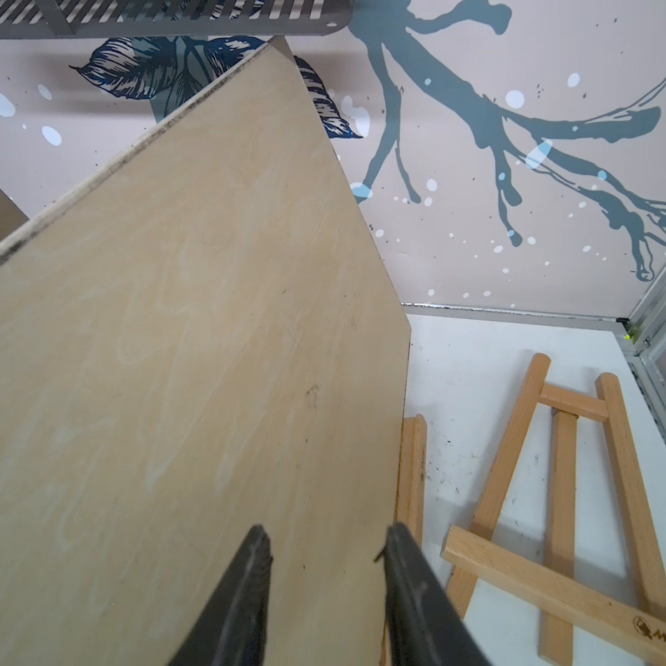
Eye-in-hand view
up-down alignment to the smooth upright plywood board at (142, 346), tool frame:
Up 2.4 centimetres.
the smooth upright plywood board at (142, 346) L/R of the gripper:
Left.
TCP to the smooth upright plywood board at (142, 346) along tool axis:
5.2 centimetres.
